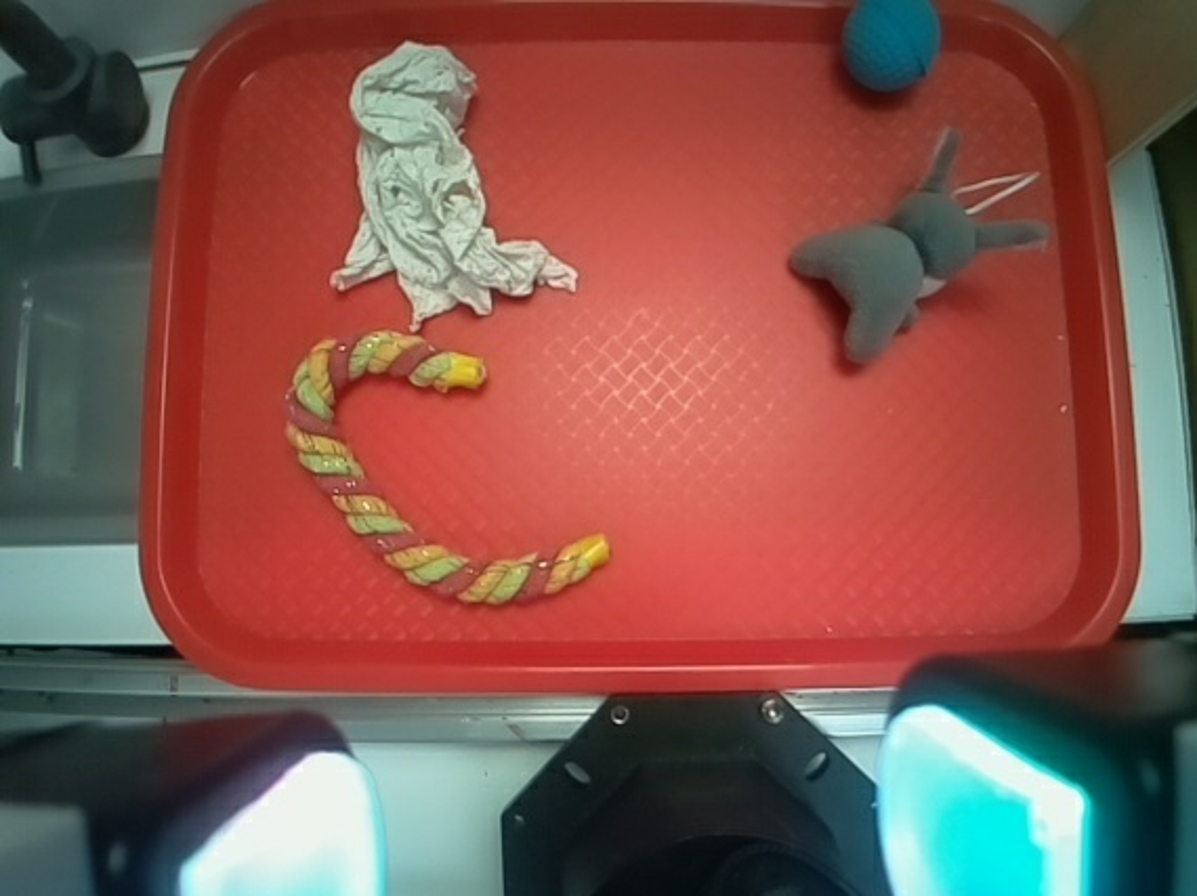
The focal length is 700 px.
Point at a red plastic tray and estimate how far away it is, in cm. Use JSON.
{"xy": [631, 607], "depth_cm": 29.7}
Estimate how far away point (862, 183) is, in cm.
30.9
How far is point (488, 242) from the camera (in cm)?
29.5
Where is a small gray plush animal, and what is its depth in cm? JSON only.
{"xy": [895, 265], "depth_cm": 26.9}
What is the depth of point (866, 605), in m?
0.298
